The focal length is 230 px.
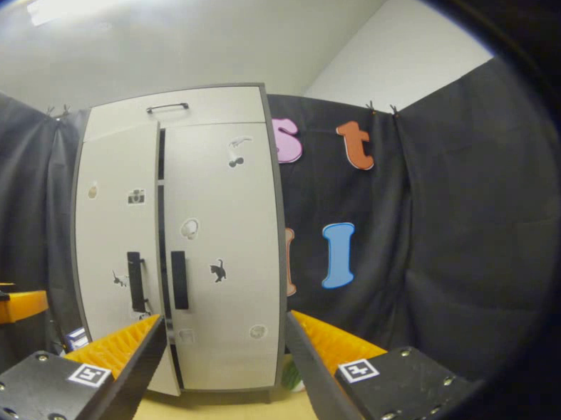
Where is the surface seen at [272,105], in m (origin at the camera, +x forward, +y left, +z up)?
(1.014, 0.009, 0.574)

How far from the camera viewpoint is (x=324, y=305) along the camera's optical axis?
0.97 m

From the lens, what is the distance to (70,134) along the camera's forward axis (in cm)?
76.9

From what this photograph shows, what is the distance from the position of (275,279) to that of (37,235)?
114.4cm

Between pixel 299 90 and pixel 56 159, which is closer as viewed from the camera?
pixel 56 159

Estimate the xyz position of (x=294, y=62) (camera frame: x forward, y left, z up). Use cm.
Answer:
(185.2, -26.1, 166.0)

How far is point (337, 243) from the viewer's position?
1.00m

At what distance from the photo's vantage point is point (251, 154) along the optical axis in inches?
20.75

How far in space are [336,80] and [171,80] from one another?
157.5 centimetres

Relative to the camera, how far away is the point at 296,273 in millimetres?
947

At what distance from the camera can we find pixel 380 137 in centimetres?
111.4

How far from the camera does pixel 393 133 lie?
45.25 inches

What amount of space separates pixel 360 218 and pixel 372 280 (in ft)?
1.15

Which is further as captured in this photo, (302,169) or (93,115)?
(302,169)

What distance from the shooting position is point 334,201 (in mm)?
1014

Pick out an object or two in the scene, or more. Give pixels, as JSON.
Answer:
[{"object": "thin dark slit", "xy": [160, 196]}]

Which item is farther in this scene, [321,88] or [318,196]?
[321,88]

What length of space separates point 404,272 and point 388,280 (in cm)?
11.5
